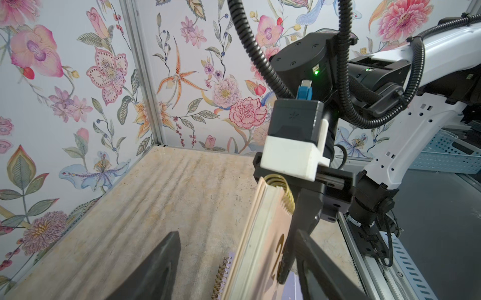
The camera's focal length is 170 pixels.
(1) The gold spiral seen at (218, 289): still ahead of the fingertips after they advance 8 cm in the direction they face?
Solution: Yes.
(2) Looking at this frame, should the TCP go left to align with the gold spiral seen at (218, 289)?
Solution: Yes.
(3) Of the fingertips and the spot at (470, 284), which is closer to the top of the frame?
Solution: The fingertips.
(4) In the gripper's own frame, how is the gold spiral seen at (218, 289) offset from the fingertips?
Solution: 4.1 cm left, then 31.1 cm down, then 12.1 cm forward.
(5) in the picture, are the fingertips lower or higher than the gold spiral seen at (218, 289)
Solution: Higher.
